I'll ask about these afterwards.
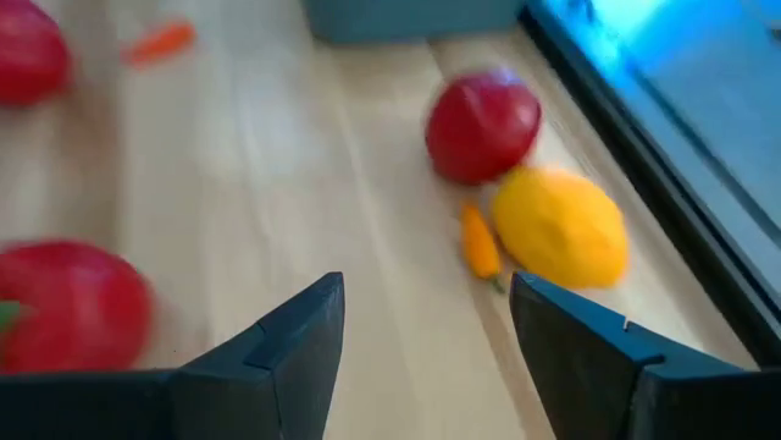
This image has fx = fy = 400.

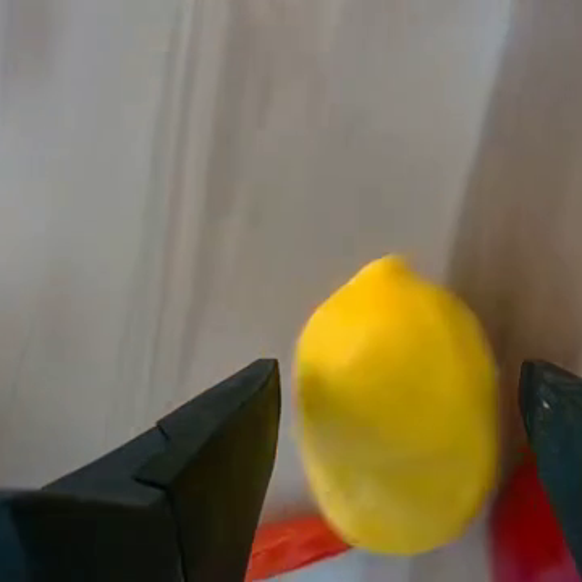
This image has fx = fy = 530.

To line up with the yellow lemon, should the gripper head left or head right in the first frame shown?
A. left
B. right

B. right

